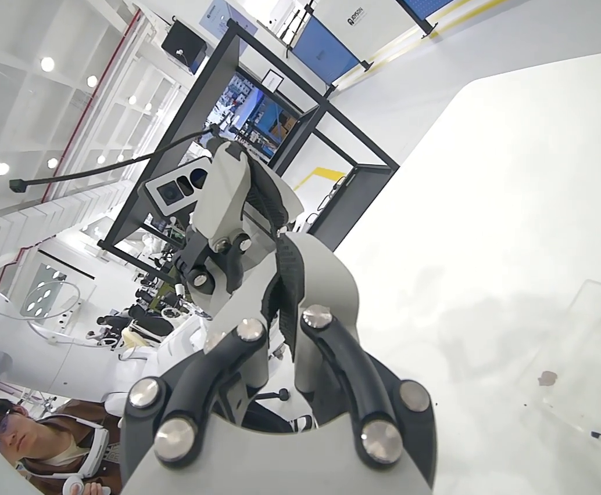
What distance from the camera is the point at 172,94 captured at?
4489mm

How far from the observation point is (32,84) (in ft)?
8.650

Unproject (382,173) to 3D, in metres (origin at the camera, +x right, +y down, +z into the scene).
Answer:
(0.284, -0.259, 0.981)

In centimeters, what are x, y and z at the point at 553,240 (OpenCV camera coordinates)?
(24.2, -0.6, 26.5)

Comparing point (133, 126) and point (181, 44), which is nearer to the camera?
point (181, 44)

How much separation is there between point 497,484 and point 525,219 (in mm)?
245

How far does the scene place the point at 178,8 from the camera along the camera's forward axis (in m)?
2.675

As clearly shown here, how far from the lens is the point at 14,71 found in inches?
92.44

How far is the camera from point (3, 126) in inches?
102.19

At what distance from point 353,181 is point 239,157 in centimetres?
107.4

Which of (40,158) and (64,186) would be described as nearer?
(40,158)

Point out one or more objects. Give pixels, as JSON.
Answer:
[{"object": "spare tie", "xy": [596, 436]}, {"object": "clear tray", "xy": [594, 338]}]

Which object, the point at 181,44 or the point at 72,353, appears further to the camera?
the point at 181,44

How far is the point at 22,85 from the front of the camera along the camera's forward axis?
8.329 ft

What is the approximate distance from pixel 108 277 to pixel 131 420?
479.9cm

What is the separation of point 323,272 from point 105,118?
4968 millimetres

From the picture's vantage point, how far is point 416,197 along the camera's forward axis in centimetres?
47.4

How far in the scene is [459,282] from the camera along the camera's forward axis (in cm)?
33.0
